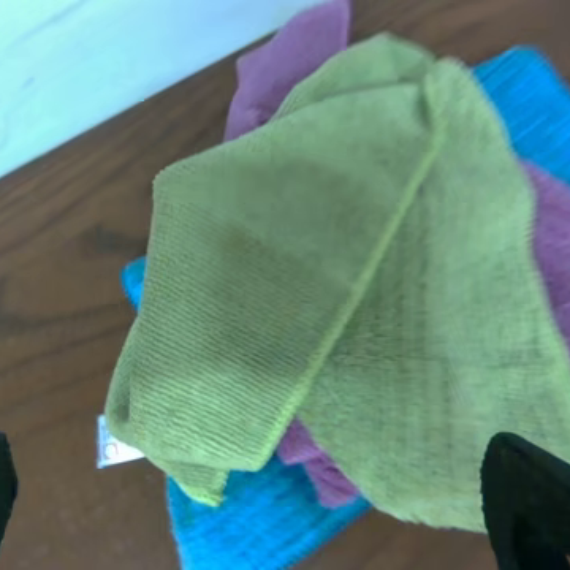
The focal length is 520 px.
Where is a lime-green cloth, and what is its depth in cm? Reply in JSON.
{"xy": [345, 311], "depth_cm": 17.7}
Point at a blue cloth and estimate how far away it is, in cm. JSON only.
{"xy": [268, 528], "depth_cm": 20.8}
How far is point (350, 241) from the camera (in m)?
0.18
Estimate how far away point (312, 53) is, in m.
0.24
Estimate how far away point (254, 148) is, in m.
0.19
